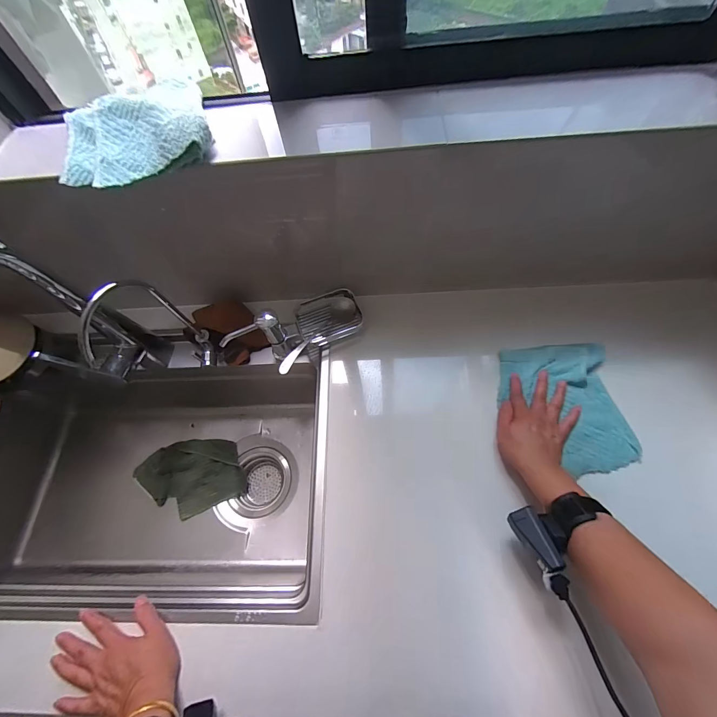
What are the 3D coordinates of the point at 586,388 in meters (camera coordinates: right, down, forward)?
(0.365, 0.048, 0.551)

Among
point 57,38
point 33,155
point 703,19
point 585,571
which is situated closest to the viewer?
point 585,571

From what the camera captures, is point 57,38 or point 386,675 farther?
point 57,38

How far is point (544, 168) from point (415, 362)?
38.6 centimetres

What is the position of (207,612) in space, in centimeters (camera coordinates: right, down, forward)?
(-20.3, 34.2, 46.2)

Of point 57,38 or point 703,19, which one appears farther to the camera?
point 57,38

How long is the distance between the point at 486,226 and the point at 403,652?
2.202ft

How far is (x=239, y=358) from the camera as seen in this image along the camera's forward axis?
25.31 inches

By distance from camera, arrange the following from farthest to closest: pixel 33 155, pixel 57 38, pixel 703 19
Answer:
pixel 57 38, pixel 33 155, pixel 703 19

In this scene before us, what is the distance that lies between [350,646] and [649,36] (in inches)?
34.21

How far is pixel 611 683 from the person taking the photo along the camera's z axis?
0.316 m

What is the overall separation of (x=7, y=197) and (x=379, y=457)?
0.735 meters

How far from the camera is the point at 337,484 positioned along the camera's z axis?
52.0 centimetres

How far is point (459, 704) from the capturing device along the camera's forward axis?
0.405 metres

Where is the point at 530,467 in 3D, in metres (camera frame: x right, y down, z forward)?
(0.227, 0.145, 0.455)

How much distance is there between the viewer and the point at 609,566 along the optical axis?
0.341m

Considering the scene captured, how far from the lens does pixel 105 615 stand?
455 mm

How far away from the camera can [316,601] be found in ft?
1.480

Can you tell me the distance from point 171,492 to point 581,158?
0.968m

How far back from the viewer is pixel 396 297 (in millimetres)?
659

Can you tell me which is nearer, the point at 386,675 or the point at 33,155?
the point at 386,675

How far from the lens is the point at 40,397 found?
70.8 cm

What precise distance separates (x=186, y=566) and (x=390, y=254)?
0.718 meters
